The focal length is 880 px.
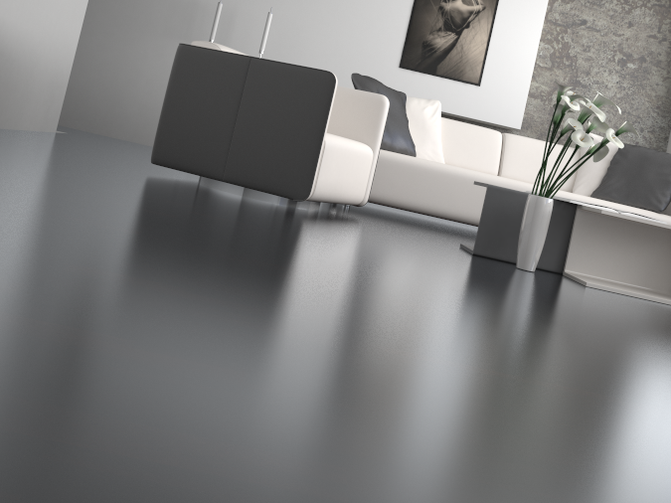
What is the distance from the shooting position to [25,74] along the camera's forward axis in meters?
5.33

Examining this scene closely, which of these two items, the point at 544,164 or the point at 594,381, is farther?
the point at 544,164

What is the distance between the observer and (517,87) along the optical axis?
7662 millimetres

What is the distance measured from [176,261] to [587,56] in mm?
6853

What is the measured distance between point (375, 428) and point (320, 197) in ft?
10.2

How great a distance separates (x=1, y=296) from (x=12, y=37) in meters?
4.15

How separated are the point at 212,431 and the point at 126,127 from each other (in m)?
7.06

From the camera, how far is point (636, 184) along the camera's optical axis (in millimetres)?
5620

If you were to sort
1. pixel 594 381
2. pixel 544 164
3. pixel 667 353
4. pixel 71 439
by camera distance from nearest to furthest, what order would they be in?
1. pixel 71 439
2. pixel 594 381
3. pixel 667 353
4. pixel 544 164

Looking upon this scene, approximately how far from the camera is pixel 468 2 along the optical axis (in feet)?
24.8

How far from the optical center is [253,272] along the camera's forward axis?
6.46 feet

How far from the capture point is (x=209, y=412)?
971 mm

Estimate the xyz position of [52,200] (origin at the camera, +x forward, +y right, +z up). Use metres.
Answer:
(2.43, -0.77, 0.14)

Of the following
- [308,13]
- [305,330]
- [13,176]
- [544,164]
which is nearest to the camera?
[305,330]

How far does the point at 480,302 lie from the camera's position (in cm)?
233

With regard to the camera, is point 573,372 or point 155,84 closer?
point 573,372

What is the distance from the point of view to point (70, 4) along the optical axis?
5778 millimetres

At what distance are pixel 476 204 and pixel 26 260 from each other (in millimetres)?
4045

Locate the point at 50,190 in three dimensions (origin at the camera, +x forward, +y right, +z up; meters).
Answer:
(2.65, -0.85, 0.18)

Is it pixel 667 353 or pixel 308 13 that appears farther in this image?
pixel 308 13

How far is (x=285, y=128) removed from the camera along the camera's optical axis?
402cm

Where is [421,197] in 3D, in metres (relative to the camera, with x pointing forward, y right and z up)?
(5.30, 0.52, 0.33)

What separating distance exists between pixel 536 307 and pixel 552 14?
6.03m
